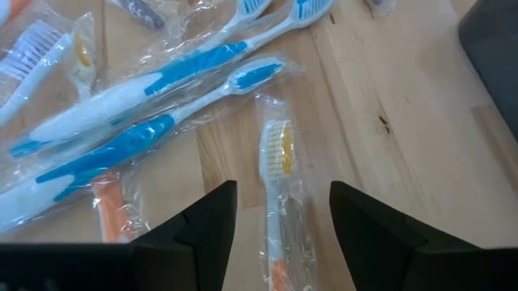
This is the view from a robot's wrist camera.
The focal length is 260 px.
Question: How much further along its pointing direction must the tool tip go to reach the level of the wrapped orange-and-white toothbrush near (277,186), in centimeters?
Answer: About 2.0 centimeters.

